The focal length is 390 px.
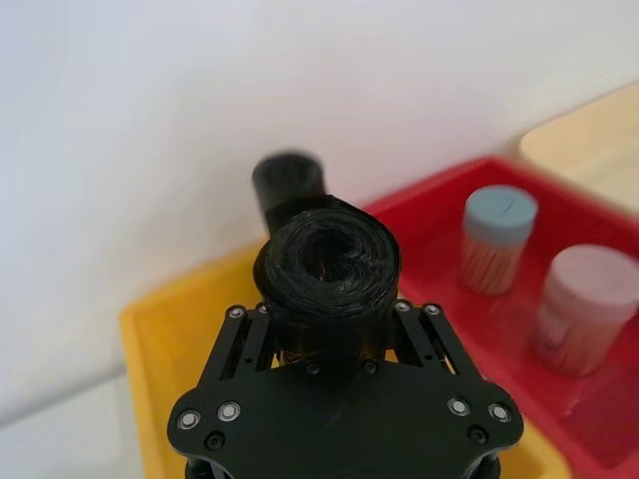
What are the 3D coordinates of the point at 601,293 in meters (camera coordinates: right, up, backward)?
(0.166, -0.031, -0.228)

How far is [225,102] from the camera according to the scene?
256 mm

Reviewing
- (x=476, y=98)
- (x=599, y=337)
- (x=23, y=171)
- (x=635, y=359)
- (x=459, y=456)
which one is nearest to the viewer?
(x=459, y=456)

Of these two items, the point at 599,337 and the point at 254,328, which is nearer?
the point at 254,328

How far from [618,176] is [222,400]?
0.568m

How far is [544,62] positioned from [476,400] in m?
0.396

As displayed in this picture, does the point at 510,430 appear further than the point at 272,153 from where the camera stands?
No

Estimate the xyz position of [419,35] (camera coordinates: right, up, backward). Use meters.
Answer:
(0.078, 0.159, -0.302)

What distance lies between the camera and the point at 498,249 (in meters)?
0.304

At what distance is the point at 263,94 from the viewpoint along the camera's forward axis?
26.6 cm

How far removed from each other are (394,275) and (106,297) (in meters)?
0.252

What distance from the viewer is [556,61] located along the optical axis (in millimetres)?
392

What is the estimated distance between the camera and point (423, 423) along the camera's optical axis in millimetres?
101

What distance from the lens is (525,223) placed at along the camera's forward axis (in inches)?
11.32

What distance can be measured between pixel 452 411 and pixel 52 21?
242 mm

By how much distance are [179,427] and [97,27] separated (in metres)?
0.203

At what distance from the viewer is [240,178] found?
11.42 inches

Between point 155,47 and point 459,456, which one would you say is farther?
point 155,47

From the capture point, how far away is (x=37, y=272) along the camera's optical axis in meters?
0.251

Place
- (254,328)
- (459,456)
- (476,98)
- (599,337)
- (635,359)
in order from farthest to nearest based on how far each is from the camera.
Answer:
(476,98) → (635,359) → (599,337) → (254,328) → (459,456)

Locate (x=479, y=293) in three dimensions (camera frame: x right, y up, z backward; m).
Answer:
(0.141, -0.046, -0.343)

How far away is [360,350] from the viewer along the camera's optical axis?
4.93 inches

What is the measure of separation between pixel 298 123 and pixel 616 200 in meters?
0.393
